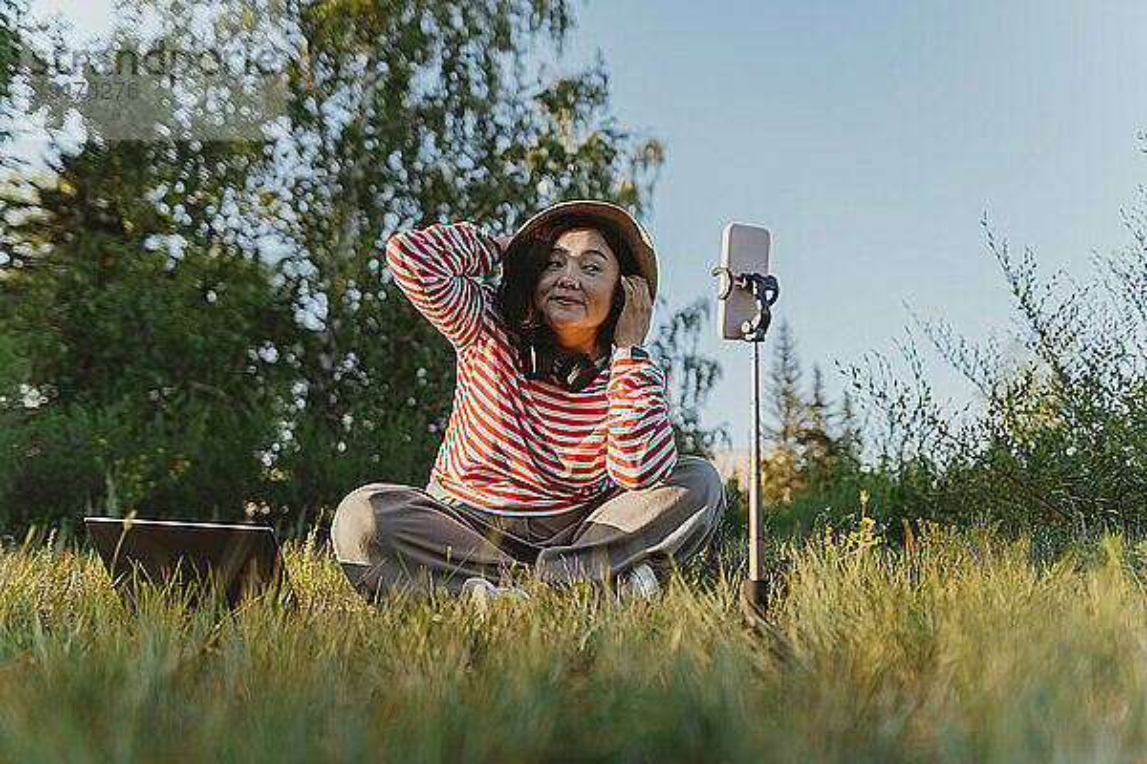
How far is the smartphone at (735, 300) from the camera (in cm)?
217.8
